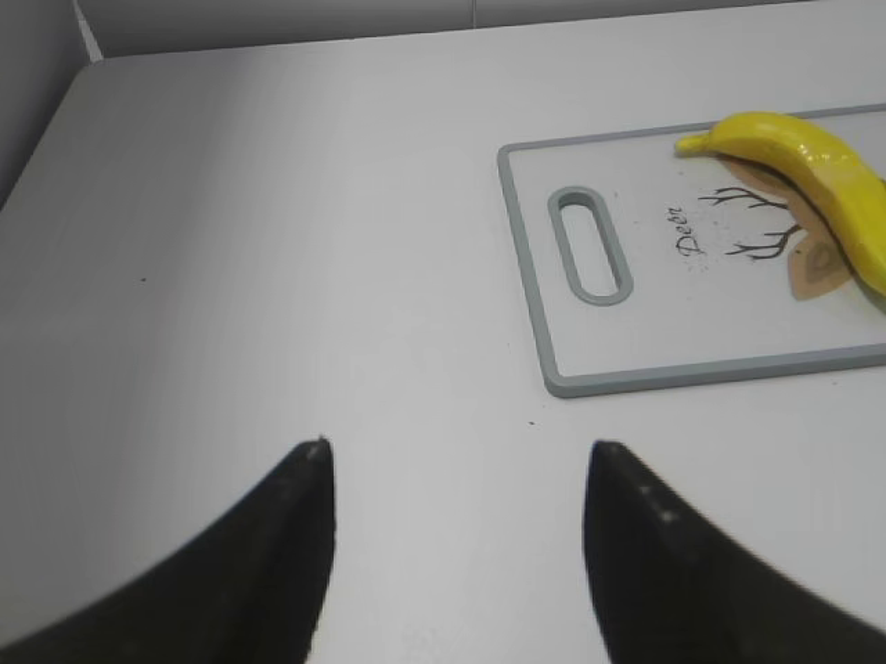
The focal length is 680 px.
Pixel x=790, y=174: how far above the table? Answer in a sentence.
Pixel x=790, y=174 is 1.6 centimetres above the table.
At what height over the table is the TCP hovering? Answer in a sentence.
The fingertips are 22.2 centimetres off the table.
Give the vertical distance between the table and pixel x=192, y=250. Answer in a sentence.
Measured up from the table, pixel x=192, y=250 is at 0.0 centimetres.
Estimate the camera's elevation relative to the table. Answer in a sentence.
The lens's height over the table is 33.6 centimetres.
